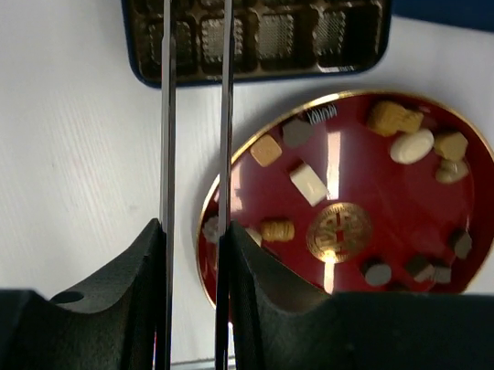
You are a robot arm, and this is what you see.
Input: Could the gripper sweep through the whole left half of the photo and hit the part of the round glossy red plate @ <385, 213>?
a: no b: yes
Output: a
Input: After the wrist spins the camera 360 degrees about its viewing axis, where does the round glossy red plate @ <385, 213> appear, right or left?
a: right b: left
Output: a
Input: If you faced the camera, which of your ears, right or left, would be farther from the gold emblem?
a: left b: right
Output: b
